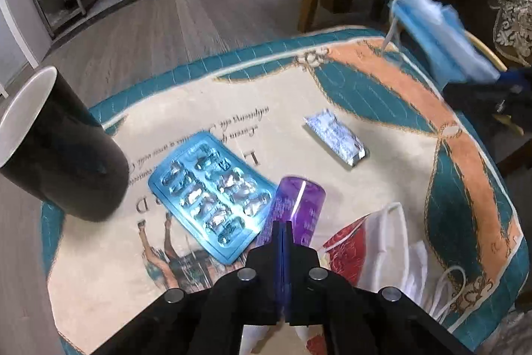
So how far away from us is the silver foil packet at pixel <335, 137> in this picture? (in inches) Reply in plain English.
7.4 inches from the camera.
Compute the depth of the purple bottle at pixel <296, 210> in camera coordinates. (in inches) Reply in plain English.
Estimated at 5.6 inches.
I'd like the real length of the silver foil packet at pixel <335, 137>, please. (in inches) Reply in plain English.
I'd put the silver foil packet at pixel <335, 137> at 2.3 inches.
